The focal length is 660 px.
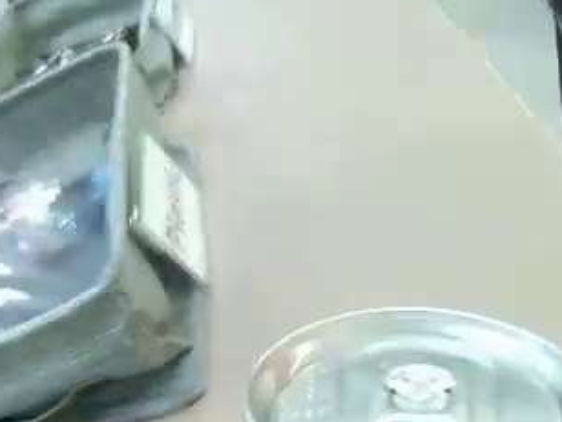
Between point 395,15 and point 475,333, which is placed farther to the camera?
point 395,15

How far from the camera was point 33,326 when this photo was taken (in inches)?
13.21

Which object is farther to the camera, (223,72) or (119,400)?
(223,72)

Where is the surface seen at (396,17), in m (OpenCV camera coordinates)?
(0.129, -0.225, 0.732)

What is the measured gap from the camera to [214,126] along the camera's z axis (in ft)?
2.06

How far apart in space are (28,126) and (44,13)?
33.9 cm

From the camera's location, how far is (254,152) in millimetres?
582

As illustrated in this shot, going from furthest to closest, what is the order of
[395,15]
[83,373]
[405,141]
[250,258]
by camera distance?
[395,15], [405,141], [250,258], [83,373]

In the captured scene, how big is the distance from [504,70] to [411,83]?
70.60 inches

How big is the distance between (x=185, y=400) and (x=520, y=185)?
0.29 metres

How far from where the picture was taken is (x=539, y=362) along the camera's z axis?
0.346 feet

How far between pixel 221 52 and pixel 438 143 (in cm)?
31.5

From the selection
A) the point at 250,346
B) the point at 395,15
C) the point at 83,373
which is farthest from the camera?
the point at 395,15

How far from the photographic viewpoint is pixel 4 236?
477 millimetres

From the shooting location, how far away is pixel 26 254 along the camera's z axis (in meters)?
0.47

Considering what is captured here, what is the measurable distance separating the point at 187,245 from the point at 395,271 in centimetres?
14.8

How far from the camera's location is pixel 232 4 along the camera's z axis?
845 mm

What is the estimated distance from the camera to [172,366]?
0.41m

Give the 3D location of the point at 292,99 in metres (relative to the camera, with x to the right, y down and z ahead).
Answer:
(0.010, -0.109, 0.638)

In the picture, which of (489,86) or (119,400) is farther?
(489,86)

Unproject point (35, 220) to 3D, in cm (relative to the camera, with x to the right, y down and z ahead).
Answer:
(-19.4, 0.5, 49.6)

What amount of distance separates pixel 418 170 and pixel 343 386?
429 millimetres

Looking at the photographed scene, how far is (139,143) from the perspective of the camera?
466 mm
